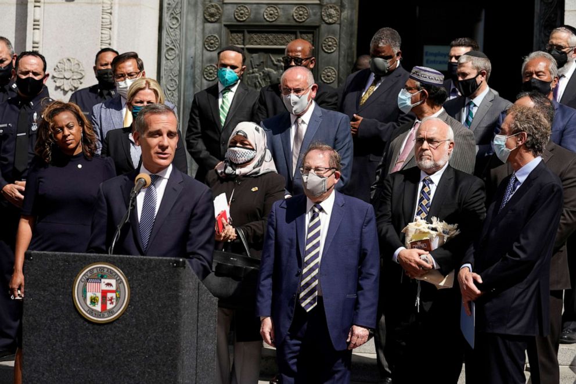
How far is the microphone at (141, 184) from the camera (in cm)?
463.3
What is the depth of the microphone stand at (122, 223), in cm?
439.5
